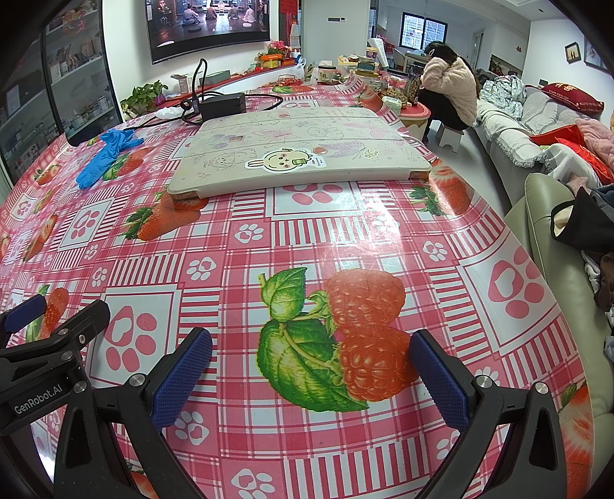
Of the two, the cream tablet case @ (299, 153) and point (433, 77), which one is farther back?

Point (433, 77)

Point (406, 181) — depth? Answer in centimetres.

19.7 centimetres

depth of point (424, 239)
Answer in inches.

6.0 inches

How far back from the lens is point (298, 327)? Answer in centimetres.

11.7 centimetres

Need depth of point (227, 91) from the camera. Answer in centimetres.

180.6 centimetres

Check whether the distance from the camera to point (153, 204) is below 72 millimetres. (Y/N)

N

